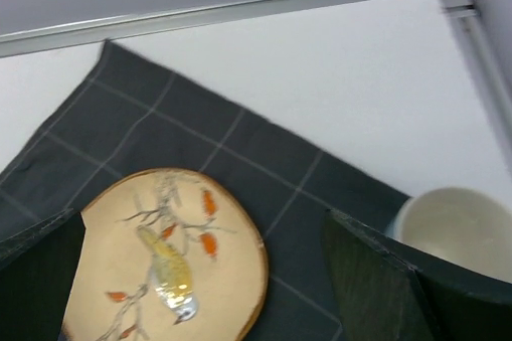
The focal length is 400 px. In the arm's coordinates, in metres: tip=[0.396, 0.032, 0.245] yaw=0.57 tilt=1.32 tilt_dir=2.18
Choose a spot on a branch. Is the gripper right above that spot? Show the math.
Branch: at (127, 308)
Spot straight below the gripper: (247, 298)
Offset right in the image ≈ -0.113 m
Offset up in the image ≈ -0.005 m
Image right, in the arm's axes = (cos(yaw), sin(yaw)) = (cos(0.57), sin(0.57)) = (0.842, 0.540)
Image up, in the arm's axes = (-sin(yaw), cos(yaw)) = (-0.540, 0.842)
Move = offset right × image right + offset up × image up = -0.113 × (0.842, 0.540) + (-0.005) × (-0.540, 0.842) = (-0.092, -0.065) m
Goal = tip + move = (0.396, 0.032) + (-0.092, -0.065) = (0.304, -0.033) m
Length of the move = √((-0.092)² + (-0.065)²) = 0.113 m
Lined up (within 0.02 m)? 0.113 ≥ 0.02, so no
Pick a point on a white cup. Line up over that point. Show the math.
White cup: at (459, 229)
Spot straight below the gripper: (247, 298)
Offset right in the image ≈ 0.165 m
Offset up in the image ≈ 0.038 m
Image right, in the arm's axes = (cos(yaw), sin(yaw)) = (cos(0.57), sin(0.57)) = (0.842, 0.540)
Image up, in the arm's axes = (-sin(yaw), cos(yaw)) = (-0.540, 0.842)
Move = offset right × image right + offset up × image up = 0.165 × (0.842, 0.540) + 0.038 × (-0.540, 0.842) = (0.118, 0.121) m
Goal = tip + move = (0.396, 0.032) + (0.118, 0.121) = (0.514, 0.153) m
Length of the move = √(0.118² + 0.121²) = 0.169 m
Lined up already (within 0.02 m)? 0.169 ≥ 0.02, so no
